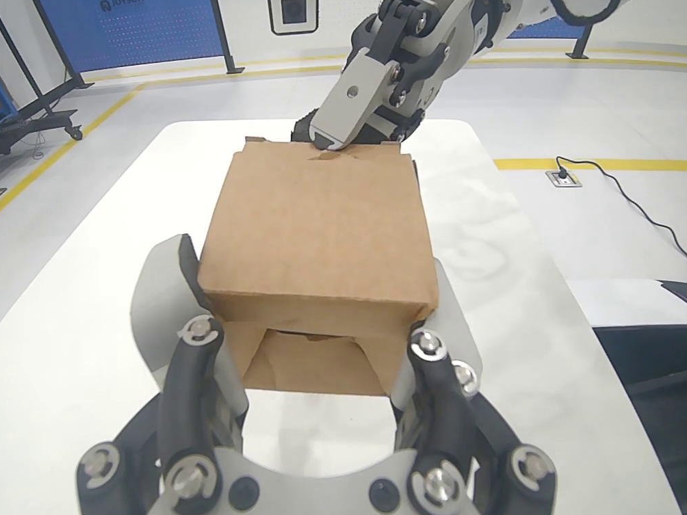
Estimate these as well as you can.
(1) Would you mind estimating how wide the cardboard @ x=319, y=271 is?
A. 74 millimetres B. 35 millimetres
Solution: A
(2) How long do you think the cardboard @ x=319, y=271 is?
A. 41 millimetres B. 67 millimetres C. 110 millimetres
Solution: C
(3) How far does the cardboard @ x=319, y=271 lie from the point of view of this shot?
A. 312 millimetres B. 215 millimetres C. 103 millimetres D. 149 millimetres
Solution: C
